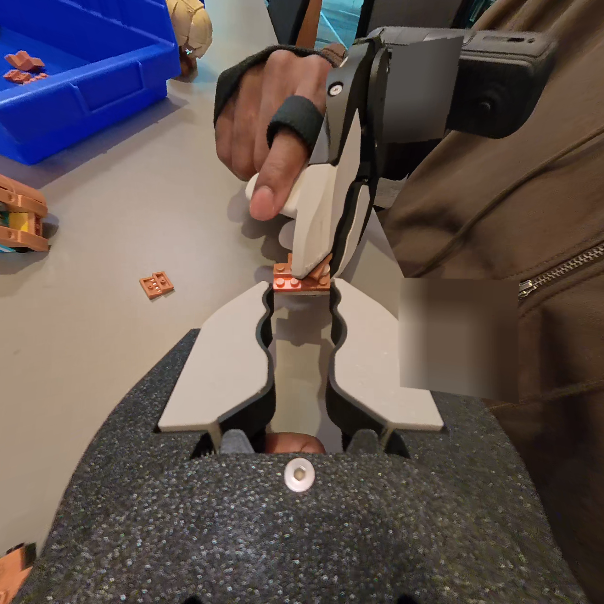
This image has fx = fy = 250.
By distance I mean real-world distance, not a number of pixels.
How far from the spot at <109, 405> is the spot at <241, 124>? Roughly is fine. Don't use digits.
nineteen centimetres
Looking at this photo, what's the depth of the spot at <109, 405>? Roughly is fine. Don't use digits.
fourteen centimetres
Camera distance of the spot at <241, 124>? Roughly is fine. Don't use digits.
seventeen centimetres
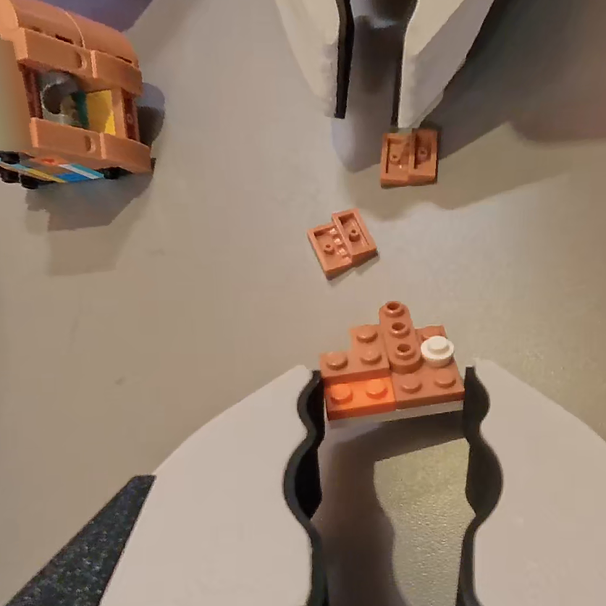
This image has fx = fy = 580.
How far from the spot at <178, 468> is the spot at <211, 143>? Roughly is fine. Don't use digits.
fourteen centimetres
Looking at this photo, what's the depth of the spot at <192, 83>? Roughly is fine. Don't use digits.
twenty-three centimetres
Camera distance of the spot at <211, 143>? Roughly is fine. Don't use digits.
twenty-two centimetres
